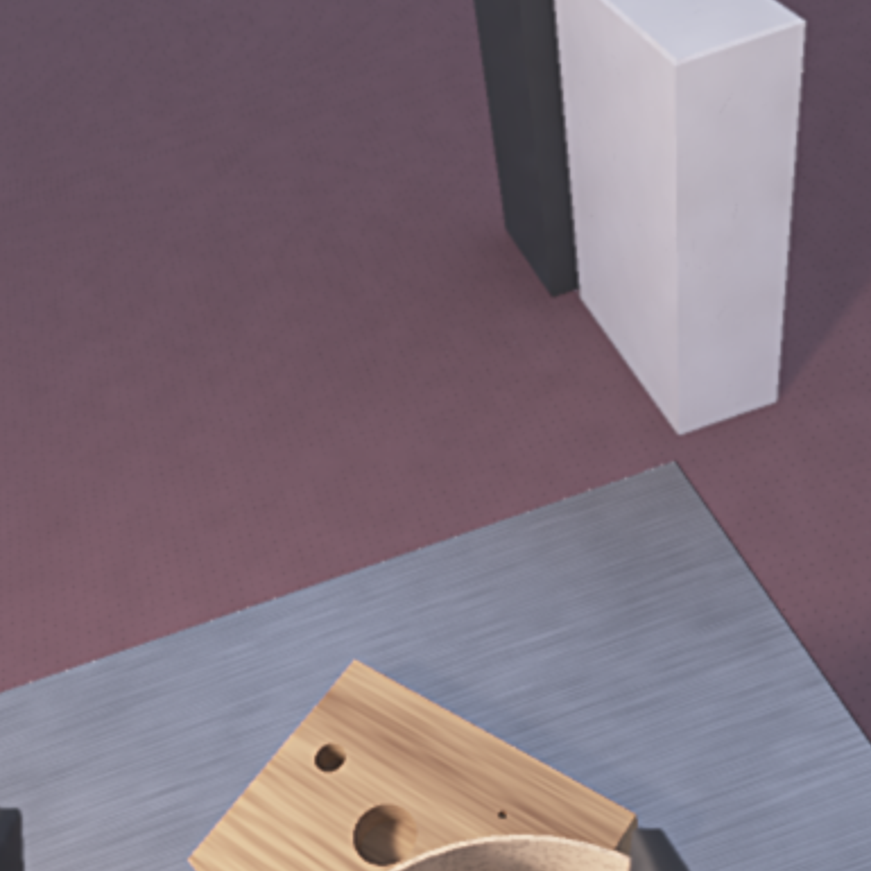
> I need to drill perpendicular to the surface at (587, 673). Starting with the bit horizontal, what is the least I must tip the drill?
90°
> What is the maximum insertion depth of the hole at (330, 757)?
0.6in
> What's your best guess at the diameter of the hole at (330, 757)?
0.6in
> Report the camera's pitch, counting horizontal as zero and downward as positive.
44°
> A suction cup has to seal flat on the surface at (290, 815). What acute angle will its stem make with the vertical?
0°
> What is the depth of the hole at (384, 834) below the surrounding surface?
0.6in
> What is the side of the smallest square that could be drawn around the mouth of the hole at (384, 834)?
1.2in
